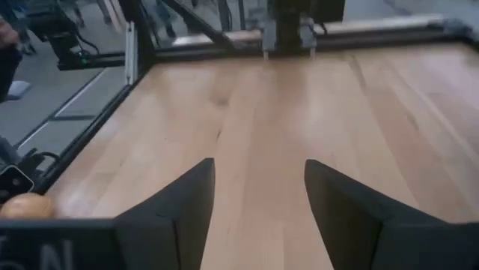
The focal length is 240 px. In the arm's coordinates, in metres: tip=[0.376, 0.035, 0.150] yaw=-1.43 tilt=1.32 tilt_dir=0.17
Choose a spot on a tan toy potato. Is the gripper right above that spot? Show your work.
Tan toy potato: at (28, 205)
Where the gripper would land: below the picture
Offset right in the picture ≈ -0.275 m
Offset up in the picture ≈ 0.103 m
Picture right, in the arm's axes = (cos(yaw), sin(yaw)) = (cos(-1.43), sin(-1.43)) = (0.140, -0.990)
Picture up, in the arm's axes = (-sin(yaw), cos(yaw)) = (0.990, 0.140)
Move = offset right × picture right + offset up × picture up = -0.275 × (0.140, -0.990) + 0.103 × (0.990, 0.140) = (0.063, 0.287) m
New position = tip + move = (0.376, 0.035) + (0.063, 0.287) = (0.439, 0.322) m
Distance to move = √(0.063² + 0.287²) = 0.294 m
Lined up (within 0.02 m)? 0.294 ≥ 0.02, so no
